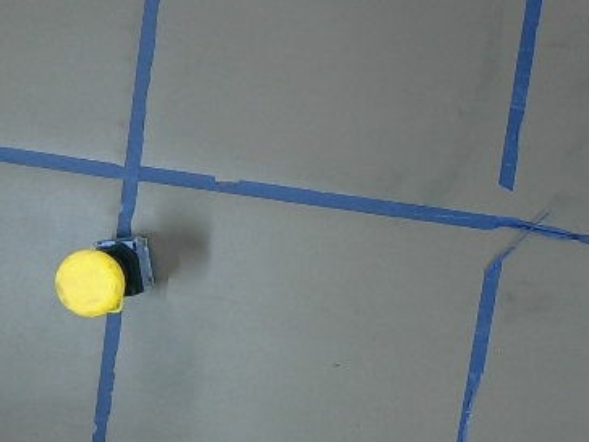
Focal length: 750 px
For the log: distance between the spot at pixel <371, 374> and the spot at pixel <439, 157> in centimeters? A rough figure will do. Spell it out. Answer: fifteen centimetres
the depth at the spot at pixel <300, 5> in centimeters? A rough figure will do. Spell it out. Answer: forty-eight centimetres
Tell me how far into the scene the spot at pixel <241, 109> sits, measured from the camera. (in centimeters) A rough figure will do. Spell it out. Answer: forty-nine centimetres
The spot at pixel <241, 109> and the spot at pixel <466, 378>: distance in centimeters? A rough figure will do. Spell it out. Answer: twenty-three centimetres
